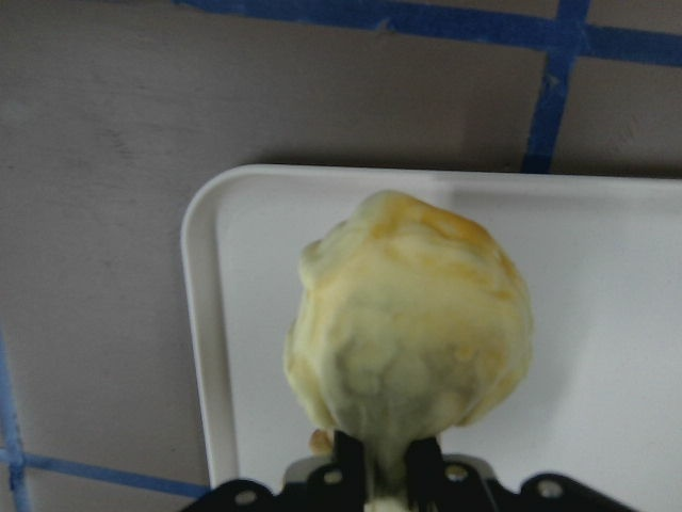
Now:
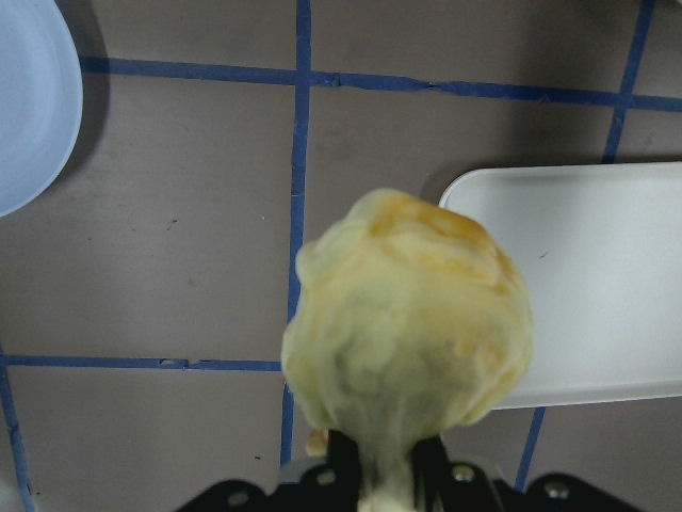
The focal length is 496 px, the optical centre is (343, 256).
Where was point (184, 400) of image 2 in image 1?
out of view
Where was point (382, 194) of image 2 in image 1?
moved
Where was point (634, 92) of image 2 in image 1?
[590, 19]
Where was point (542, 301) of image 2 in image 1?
hidden
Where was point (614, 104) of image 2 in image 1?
[545, 44]
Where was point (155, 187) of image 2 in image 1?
out of view
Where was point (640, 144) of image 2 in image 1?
[608, 138]
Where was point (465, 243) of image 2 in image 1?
moved
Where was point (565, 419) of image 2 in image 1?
out of view
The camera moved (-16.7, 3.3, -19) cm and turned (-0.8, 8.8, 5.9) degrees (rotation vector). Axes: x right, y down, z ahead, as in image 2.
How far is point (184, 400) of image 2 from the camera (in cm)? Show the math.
Match in image 1: out of view, so can't triangulate
Depth by eye: about 43.9 cm
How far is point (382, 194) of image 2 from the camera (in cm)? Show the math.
Match in image 1: it moved, so can't triangulate
Depth by eye: about 15.7 cm
